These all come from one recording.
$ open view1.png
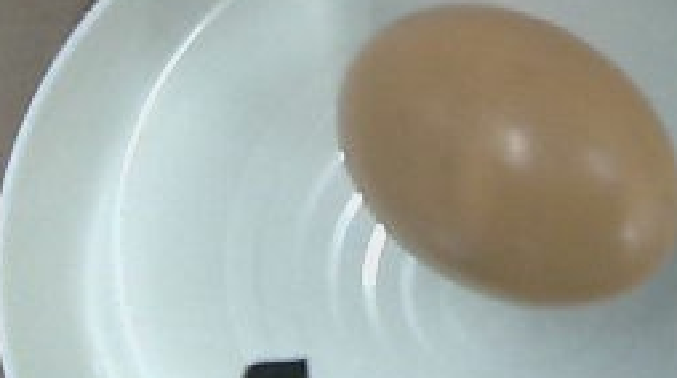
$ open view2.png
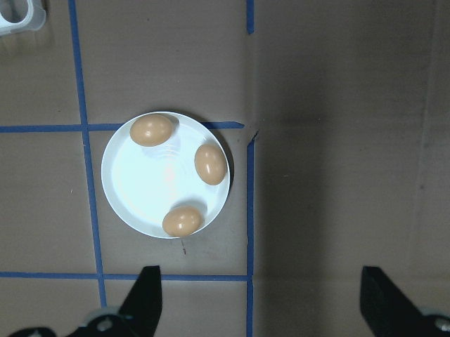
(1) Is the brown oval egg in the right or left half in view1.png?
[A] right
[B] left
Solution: [A]
